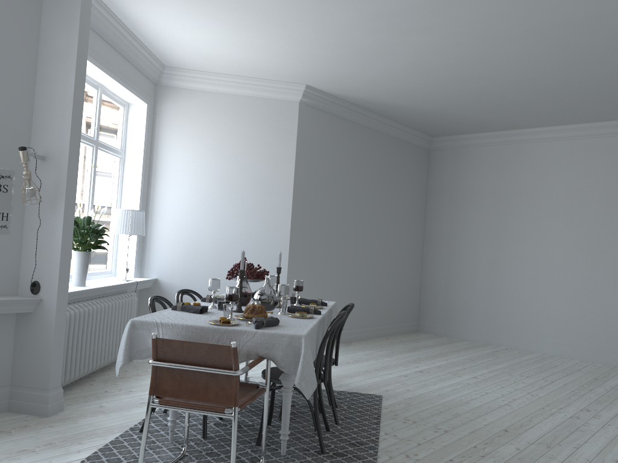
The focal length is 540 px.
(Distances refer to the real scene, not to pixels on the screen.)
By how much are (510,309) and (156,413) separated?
5.98 m

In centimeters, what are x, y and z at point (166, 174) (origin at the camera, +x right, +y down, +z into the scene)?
(-171, -69, 645)

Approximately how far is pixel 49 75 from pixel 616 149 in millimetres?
7097

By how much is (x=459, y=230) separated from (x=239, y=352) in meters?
6.55

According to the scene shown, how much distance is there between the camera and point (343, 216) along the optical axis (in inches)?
297

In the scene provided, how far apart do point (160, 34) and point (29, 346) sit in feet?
10.5

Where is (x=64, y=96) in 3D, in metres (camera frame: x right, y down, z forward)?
(-1.78, -0.98, 3.90)

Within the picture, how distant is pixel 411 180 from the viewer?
891cm

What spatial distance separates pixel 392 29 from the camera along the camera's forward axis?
4.84 m

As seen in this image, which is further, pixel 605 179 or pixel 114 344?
pixel 605 179

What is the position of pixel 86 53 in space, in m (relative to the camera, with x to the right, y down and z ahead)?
(-1.67, -1.33, 4.01)

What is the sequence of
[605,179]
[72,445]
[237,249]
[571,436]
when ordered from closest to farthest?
[72,445], [571,436], [237,249], [605,179]

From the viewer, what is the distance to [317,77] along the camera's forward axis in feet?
20.8

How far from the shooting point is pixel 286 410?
3.38 meters

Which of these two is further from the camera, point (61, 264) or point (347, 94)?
point (347, 94)

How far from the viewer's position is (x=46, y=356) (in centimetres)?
384

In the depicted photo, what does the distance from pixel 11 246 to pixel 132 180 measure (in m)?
2.49

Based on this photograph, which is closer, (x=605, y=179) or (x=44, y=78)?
(x=44, y=78)

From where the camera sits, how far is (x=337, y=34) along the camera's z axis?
5025mm

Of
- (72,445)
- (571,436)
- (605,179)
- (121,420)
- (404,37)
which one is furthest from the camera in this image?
(605,179)

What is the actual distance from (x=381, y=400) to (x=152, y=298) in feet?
7.48

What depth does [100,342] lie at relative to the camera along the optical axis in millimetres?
4863

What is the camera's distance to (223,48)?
18.4 ft
